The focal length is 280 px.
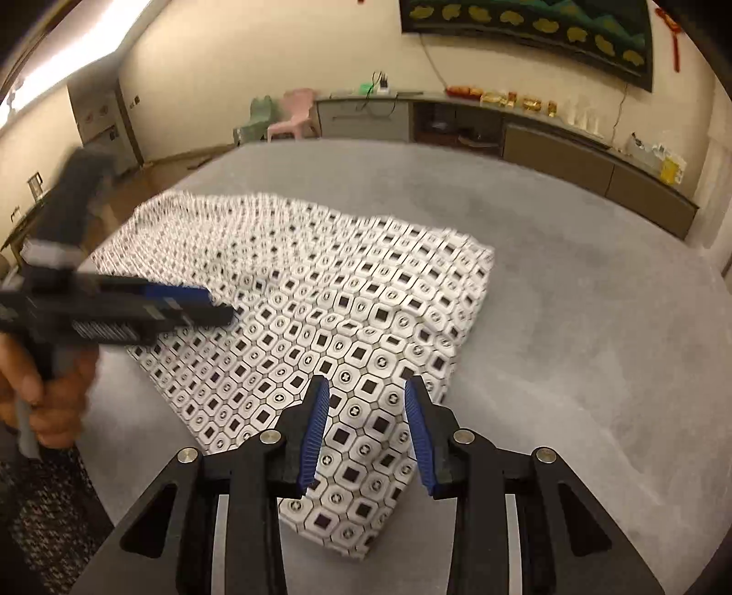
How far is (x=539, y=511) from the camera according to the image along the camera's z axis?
1.83 inches

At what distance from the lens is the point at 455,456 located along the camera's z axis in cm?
7.1

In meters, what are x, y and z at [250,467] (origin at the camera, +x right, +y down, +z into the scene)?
(-0.030, 0.041, 0.061)

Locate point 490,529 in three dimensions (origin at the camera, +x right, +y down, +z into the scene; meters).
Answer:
(0.027, 0.047, 0.042)

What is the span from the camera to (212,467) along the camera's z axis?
6.3 cm

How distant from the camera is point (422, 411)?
9.4 cm

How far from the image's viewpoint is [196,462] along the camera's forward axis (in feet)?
0.196

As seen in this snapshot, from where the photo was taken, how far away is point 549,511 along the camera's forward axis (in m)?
0.043

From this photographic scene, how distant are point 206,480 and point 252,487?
1.8cm

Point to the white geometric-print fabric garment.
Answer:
(320, 311)

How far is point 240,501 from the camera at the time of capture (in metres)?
0.050

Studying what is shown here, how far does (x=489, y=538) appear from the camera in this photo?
40 millimetres

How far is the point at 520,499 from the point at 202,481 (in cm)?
9.0

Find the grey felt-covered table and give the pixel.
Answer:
(572, 321)
